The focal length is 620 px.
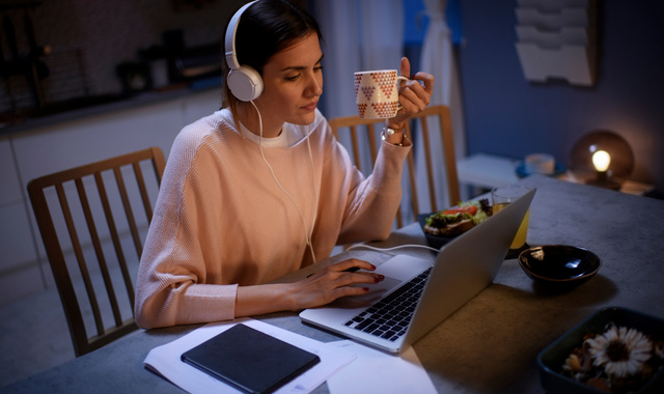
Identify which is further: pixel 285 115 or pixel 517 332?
pixel 285 115

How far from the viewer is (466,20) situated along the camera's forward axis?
120 inches

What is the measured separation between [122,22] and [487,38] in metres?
1.96

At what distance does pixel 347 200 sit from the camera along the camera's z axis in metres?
1.55

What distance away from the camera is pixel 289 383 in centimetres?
90

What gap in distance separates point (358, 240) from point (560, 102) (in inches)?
66.3

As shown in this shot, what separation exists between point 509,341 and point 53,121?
249 centimetres

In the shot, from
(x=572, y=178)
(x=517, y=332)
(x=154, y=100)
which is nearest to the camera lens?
(x=517, y=332)

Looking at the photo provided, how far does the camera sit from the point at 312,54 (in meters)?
1.28

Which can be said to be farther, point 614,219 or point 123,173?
point 123,173

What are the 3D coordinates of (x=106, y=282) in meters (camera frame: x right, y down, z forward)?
(-0.53, 0.20, 1.47)

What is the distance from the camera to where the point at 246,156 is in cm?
136

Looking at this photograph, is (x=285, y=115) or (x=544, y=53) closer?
(x=285, y=115)

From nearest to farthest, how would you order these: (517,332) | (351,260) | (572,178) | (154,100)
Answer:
(517,332) → (351,260) → (572,178) → (154,100)

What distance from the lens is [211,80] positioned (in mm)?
3408

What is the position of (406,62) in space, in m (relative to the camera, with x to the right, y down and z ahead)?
(0.17, -0.30, 1.41)

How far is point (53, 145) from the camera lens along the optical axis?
2893 mm

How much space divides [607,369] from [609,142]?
2.01 m

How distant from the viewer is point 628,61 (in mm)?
2516

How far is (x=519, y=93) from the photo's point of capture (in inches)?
116

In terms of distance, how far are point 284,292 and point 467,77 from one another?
2.30 metres

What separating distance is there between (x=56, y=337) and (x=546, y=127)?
92.1 inches

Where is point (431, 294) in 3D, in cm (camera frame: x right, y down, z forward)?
(15, 14, 92)
